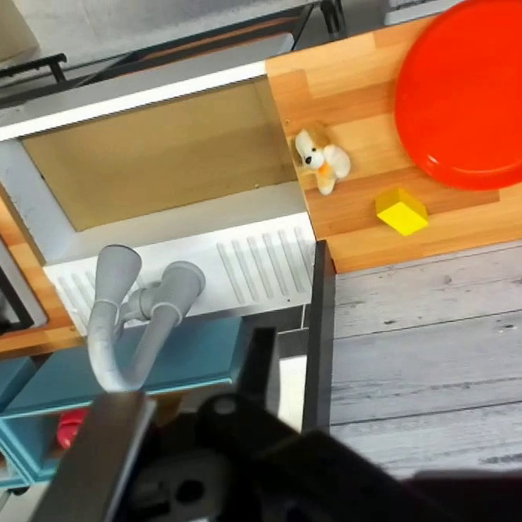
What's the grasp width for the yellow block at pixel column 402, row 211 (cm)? 3.8
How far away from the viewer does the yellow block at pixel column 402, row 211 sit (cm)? 56.8
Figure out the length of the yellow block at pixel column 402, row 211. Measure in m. 0.056
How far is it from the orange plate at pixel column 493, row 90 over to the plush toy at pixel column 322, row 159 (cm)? 17.1
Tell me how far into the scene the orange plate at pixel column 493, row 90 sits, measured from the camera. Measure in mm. 531
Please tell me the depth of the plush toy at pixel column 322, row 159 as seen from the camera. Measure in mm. 539
